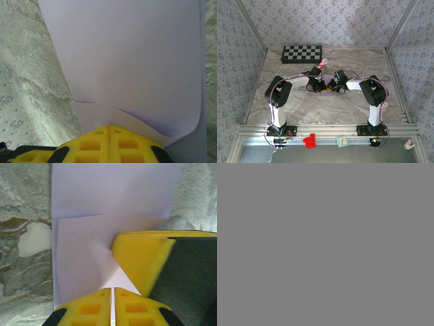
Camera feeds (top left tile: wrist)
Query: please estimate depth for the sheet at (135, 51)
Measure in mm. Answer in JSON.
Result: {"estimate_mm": 58}
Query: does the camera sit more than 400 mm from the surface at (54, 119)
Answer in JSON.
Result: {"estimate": false}
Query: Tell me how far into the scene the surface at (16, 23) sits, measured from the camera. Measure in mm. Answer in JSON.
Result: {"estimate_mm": 168}
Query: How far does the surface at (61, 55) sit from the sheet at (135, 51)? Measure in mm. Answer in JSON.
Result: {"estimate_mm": 72}
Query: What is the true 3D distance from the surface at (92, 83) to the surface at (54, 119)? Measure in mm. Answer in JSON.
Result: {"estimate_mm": 138}
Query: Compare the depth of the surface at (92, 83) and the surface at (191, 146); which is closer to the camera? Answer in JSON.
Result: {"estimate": "surface at (191, 146)"}
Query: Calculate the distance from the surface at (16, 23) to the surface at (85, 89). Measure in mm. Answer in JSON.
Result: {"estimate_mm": 146}
